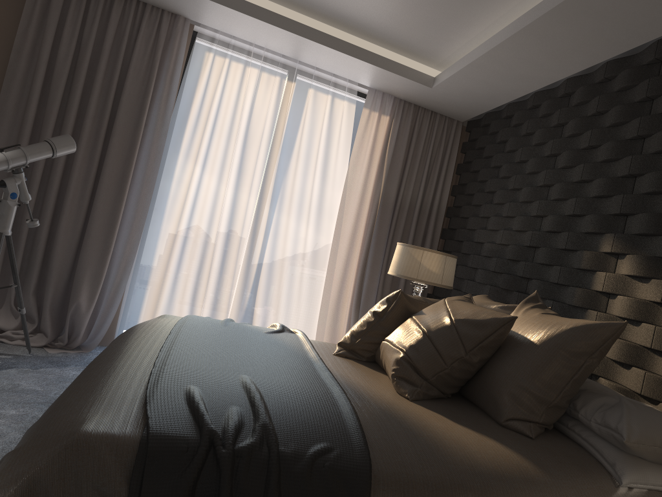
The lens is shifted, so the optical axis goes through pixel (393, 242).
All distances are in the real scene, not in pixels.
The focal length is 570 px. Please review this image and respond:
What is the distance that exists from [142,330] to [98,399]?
38.9 inches

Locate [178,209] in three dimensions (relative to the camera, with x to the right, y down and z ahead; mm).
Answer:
(-1621, -247, 4279)

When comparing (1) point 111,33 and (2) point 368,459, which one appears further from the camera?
(1) point 111,33

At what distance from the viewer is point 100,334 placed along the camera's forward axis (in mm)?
4055

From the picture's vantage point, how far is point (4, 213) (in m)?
3.27

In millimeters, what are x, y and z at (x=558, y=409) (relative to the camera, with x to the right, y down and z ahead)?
(604, 613, 2088)

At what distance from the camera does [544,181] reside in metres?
3.60

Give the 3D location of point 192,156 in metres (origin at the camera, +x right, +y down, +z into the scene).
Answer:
(-1.51, -0.65, 4.29)

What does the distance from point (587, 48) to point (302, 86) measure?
7.74 ft

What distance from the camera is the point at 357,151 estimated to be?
15.9 ft

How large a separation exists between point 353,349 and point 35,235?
2.58 meters

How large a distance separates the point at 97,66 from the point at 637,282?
3786mm

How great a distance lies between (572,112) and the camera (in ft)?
11.5

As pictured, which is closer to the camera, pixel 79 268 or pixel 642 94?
pixel 642 94

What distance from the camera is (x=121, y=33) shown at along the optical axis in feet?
13.3

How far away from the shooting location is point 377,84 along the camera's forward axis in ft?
15.5

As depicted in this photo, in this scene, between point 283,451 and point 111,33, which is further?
point 111,33

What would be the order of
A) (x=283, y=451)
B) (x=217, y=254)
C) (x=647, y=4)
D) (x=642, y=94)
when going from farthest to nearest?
(x=217, y=254)
(x=642, y=94)
(x=647, y=4)
(x=283, y=451)

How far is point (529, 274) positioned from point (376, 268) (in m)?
1.73

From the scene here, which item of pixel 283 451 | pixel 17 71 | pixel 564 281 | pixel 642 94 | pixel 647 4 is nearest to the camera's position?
pixel 283 451

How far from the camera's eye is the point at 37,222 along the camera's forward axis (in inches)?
136

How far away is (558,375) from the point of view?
205cm

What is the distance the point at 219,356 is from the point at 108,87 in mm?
2846
